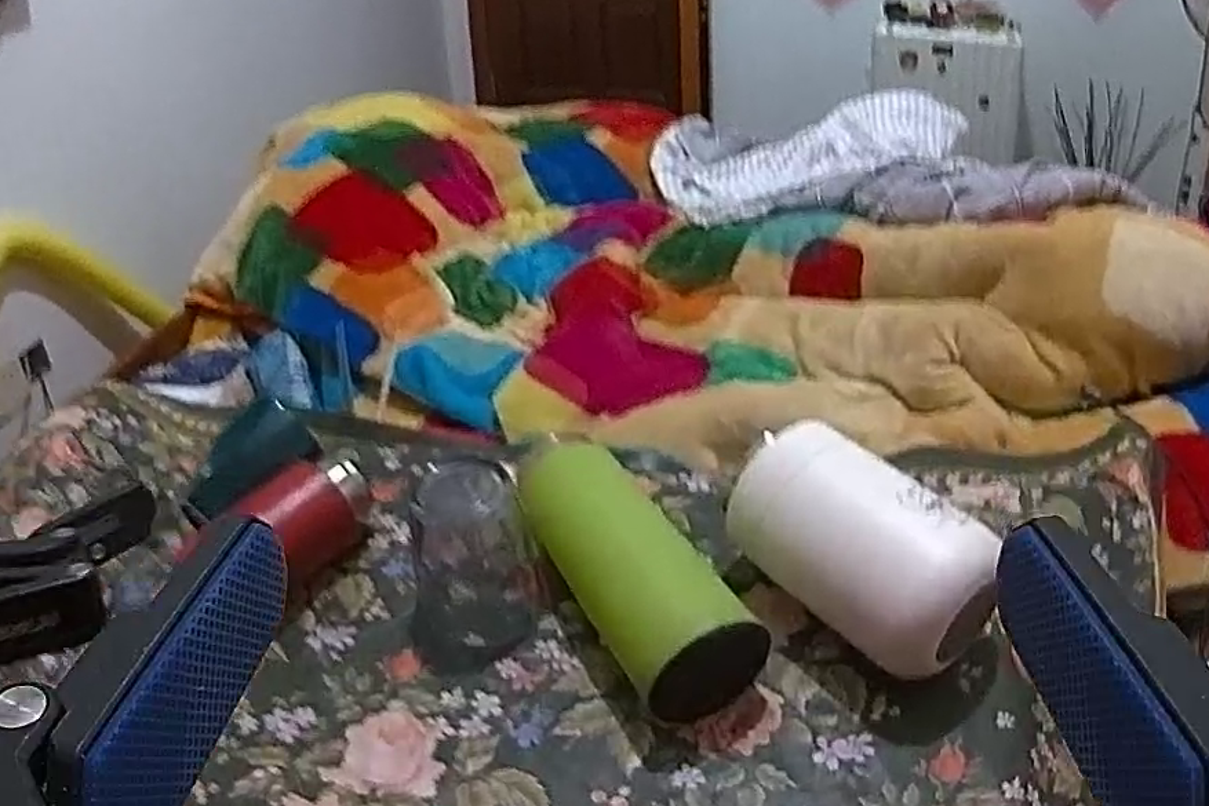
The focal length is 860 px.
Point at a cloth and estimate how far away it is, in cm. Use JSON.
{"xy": [716, 177], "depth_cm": 116.4}
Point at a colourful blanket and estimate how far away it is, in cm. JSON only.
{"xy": [494, 263], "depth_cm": 102.0}
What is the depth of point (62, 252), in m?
1.325
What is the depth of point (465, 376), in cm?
79.8
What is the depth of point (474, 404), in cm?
77.5
